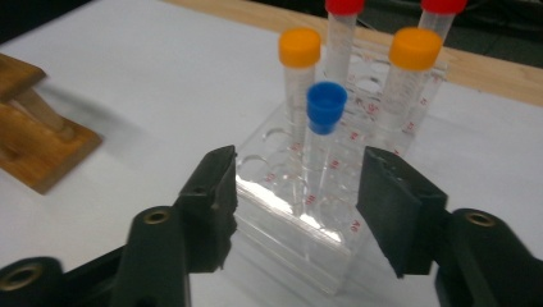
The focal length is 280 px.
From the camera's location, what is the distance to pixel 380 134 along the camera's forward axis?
15.9cm

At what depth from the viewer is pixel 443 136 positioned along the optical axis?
0.804ft

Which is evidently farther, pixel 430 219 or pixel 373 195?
pixel 373 195

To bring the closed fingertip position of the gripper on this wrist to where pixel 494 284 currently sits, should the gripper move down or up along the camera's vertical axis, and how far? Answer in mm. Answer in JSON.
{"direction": "down", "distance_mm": 16}

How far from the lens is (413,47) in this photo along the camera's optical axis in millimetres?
123

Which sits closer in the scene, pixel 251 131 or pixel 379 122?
pixel 379 122

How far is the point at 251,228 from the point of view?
20.3cm

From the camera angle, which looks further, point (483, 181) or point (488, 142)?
point (488, 142)

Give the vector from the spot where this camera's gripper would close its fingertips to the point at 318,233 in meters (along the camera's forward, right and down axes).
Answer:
(0.012, 0.012, 0.030)

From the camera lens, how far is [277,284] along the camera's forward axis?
0.179 metres

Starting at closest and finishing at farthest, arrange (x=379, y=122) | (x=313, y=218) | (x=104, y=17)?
(x=313, y=218)
(x=379, y=122)
(x=104, y=17)

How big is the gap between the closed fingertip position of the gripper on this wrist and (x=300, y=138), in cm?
5.4

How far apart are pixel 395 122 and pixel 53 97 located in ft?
1.218

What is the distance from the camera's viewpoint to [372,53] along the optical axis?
0.204 m

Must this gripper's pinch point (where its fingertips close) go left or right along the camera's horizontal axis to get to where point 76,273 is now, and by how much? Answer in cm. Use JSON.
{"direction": "left", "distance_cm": 5.2}

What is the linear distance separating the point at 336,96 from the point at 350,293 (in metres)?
0.127

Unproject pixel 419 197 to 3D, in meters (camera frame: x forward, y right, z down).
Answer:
(0.067, 0.036, 0.011)

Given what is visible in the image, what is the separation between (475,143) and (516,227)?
75mm

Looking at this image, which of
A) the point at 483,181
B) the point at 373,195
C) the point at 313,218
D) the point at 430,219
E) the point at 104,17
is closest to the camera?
the point at 430,219

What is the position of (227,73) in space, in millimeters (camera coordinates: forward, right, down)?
(325, -51, -93)

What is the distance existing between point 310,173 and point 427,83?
10.1 centimetres

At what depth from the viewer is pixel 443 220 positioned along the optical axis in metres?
0.068

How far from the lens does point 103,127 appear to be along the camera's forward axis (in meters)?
0.287

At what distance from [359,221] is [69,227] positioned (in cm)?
22.1

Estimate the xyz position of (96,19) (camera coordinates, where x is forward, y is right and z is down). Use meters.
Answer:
(0.447, -0.282, -0.216)

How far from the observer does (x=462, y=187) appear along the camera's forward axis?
8.37 inches

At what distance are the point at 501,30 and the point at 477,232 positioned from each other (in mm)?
1834
